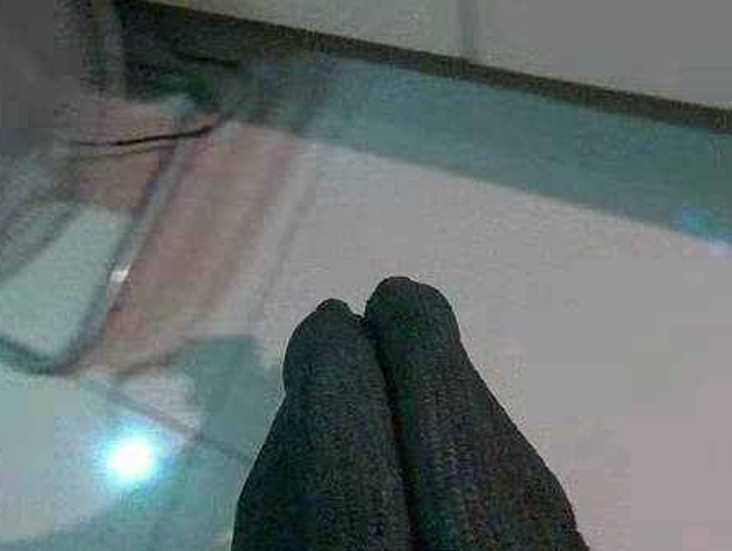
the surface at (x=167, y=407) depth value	27.5 in
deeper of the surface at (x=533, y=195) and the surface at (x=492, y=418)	the surface at (x=533, y=195)
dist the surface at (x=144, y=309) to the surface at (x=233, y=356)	5.0 in
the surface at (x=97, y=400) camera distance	27.8 in
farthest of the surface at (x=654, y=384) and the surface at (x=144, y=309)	the surface at (x=144, y=309)
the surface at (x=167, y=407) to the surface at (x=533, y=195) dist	17.8 in
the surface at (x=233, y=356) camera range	27.7 in
